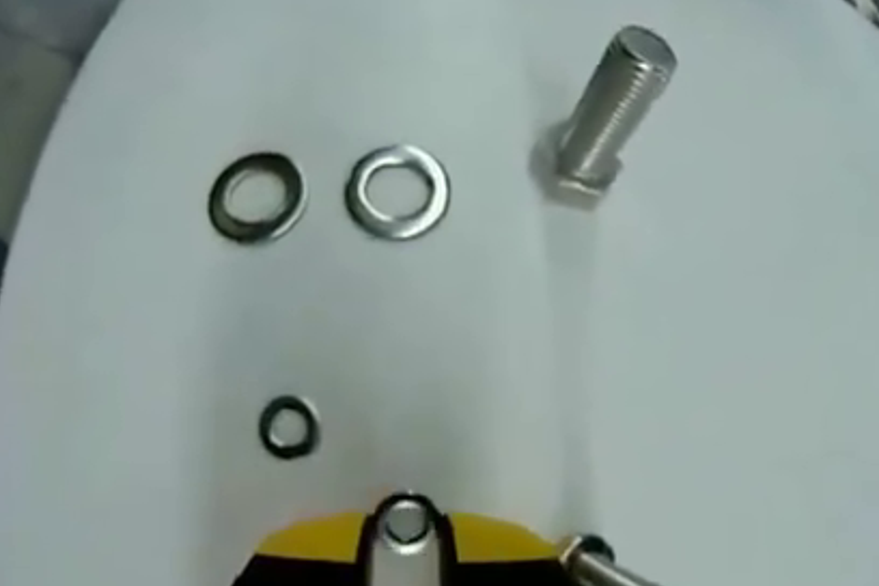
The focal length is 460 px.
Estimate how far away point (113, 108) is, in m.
0.164
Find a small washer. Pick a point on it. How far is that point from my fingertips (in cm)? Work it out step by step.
Where the fingertips would meet: pixel (405, 524), depth ~ 12.5 cm
Small washer: pixel (401, 156), depth ~ 15.3 cm
Ahead = object depth - fingertip depth = 15.3 - 12.5 = 2.8 cm
Right of the fingertips ~ 0.0 cm
Down from the fingertips ~ -11.7 cm
Total distance = sqrt(ahead**2 + right**2 + down**2) = sqrt(2.8**2 + 0.0**2 + (-11.7)**2) = 12.0 cm
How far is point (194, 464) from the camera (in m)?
0.127
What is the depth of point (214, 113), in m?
0.160
